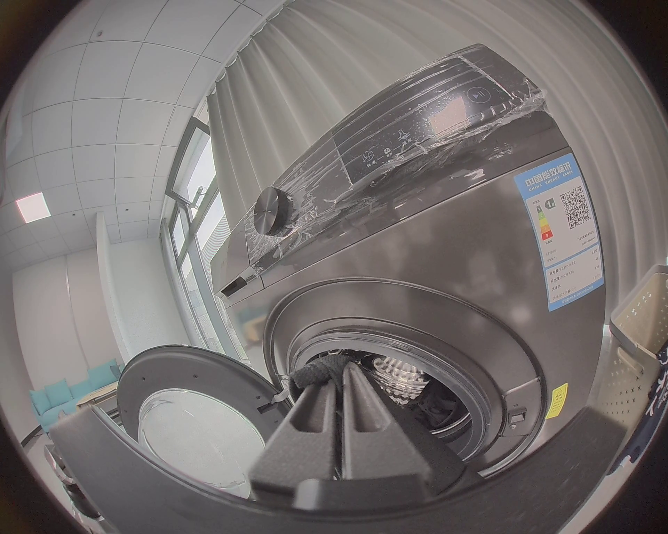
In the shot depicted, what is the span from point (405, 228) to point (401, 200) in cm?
2.3

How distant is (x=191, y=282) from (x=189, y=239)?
695 mm

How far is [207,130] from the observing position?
4.541ft

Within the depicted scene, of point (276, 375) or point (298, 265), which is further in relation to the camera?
point (276, 375)

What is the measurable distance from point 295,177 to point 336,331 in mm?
188

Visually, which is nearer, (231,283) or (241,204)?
(231,283)

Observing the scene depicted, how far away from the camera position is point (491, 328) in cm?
11.4

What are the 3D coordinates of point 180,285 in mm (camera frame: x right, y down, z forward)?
(-2699, 341, 2565)

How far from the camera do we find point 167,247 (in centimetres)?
252.8

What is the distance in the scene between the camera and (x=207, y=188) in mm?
1690

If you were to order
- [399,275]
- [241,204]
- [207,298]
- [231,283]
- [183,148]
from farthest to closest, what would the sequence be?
[207,298]
[183,148]
[241,204]
[231,283]
[399,275]

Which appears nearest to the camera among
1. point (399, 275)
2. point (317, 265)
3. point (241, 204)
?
point (399, 275)

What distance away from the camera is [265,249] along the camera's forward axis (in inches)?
8.83

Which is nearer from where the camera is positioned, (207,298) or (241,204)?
(241,204)

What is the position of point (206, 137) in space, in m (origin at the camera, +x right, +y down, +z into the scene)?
(-1.451, -1.474, 1.508)

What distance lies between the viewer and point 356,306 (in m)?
0.19

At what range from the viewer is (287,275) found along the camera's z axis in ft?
0.73

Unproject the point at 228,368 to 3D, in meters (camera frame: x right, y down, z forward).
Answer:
(-0.199, 0.192, 0.280)

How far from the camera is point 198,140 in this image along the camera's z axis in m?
1.51

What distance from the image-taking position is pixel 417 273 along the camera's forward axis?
14.1 cm

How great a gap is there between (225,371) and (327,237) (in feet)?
1.02

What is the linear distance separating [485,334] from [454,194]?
4.65 inches

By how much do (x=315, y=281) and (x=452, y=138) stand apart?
18.3cm
